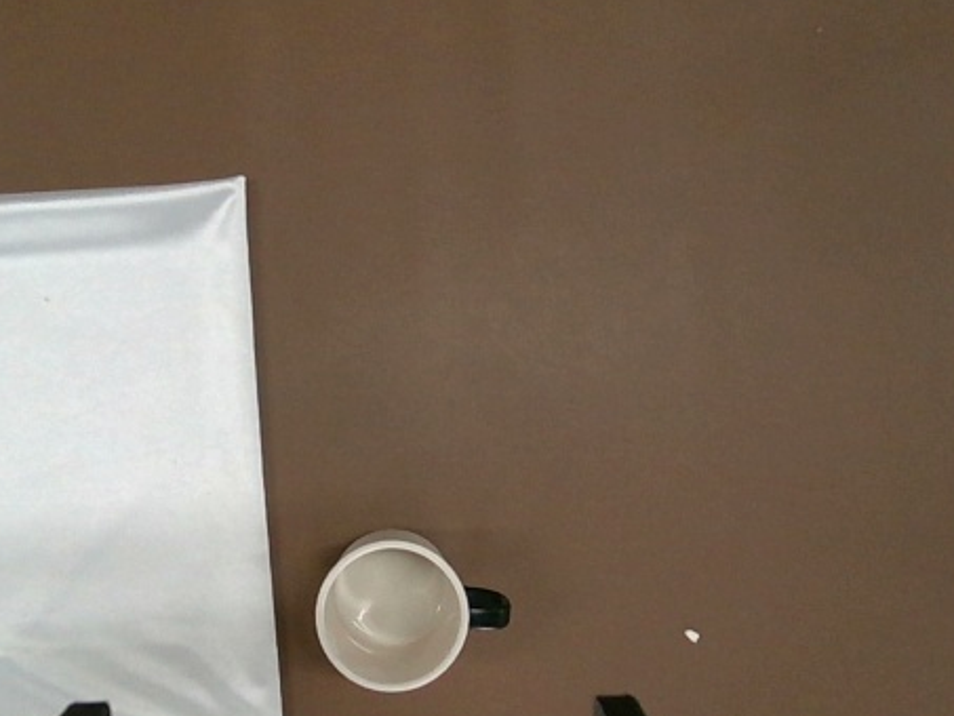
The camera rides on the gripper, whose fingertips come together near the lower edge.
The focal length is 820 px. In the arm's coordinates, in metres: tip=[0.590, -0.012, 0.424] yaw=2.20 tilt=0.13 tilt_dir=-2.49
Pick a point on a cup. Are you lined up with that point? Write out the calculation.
Cup: pixel (396, 611)
Where the gripper would land: (391, 504)
Offset right in the picture ≈ 0.004 m
Offset up in the picture ≈ -0.078 m
Picture right, in the arm's axes = (cos(yaw), sin(yaw)) = (cos(2.20), sin(2.20)) = (-0.589, 0.808)
Picture up, in the arm's axes = (-sin(yaw), cos(yaw)) = (-0.808, -0.589)
Move = offset right × picture right + offset up × picture up = 0.004 × (-0.589, 0.808) + (-0.078) × (-0.808, -0.589) = (0.061, 0.049) m
Target = tip + move = (0.590, -0.012) + (0.061, 0.049) = (0.651, 0.037) m
Distance to move = √(0.061² + 0.049²) = 0.078 m
Lined up (within 0.02 m)? 0.078 ≥ 0.02, so no
